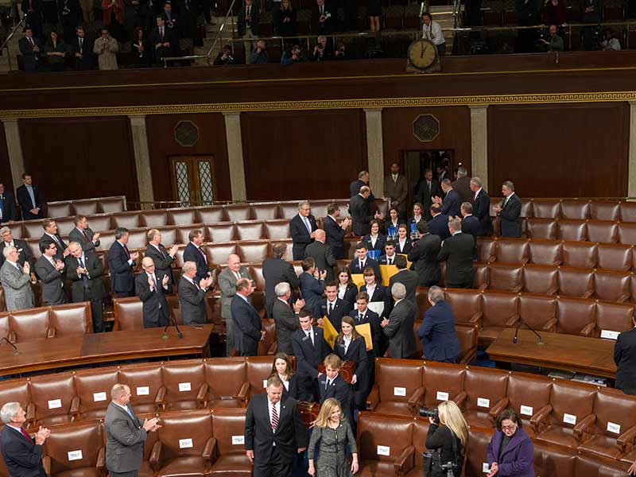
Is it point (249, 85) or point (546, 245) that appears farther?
point (249, 85)

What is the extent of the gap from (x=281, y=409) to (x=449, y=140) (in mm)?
9972

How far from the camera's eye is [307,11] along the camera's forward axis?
17172 millimetres

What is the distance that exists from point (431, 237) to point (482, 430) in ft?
11.8

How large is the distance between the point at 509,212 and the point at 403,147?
4.73 m

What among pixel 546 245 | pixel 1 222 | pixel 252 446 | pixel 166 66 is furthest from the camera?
pixel 166 66

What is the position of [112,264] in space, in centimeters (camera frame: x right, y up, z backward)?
(-263, -33, -1040)

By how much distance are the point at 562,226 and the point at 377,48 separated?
5699mm

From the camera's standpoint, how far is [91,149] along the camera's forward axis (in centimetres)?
1759

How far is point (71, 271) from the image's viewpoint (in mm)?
10289

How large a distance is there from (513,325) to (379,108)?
7534 mm

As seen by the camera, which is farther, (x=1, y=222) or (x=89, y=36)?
(x=89, y=36)

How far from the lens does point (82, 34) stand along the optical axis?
17109 mm

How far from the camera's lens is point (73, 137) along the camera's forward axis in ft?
57.8

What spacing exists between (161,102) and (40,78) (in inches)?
101

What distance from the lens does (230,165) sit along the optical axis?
17.0 m

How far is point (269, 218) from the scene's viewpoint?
563 inches

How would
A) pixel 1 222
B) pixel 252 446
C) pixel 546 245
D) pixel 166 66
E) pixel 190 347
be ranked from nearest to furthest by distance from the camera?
pixel 252 446 → pixel 190 347 → pixel 546 245 → pixel 1 222 → pixel 166 66

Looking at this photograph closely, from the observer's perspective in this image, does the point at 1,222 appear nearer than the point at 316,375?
No

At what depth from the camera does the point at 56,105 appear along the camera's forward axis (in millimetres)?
17312

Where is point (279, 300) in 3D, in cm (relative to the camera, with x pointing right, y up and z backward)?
(-41, -65, -853)

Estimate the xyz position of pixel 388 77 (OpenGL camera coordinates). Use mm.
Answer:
(1351, 3091, -15594)

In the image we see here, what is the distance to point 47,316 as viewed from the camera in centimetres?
986
